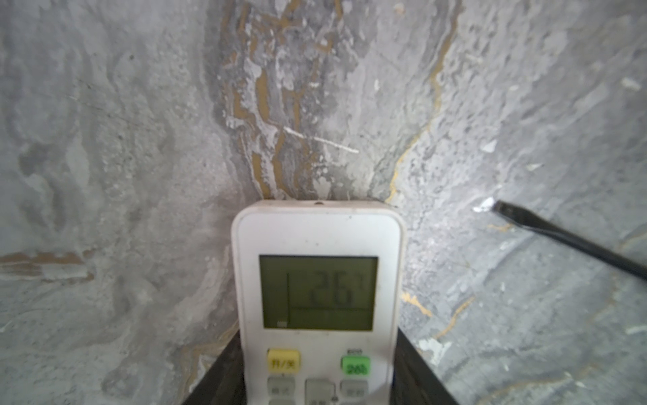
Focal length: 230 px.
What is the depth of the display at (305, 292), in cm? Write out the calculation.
Real span: about 3.6 cm
Edge pixels: (261, 292), (374, 294)
Span in the image = sqrt((374 - 261)^2 + (294 - 292)^2) = 113 px
Depth = focal length * real span / span in the image = 230 * 3.6 / 113 = 7.3 cm
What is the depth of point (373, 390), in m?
0.081
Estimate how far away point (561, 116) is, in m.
0.075
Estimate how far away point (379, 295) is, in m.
0.073
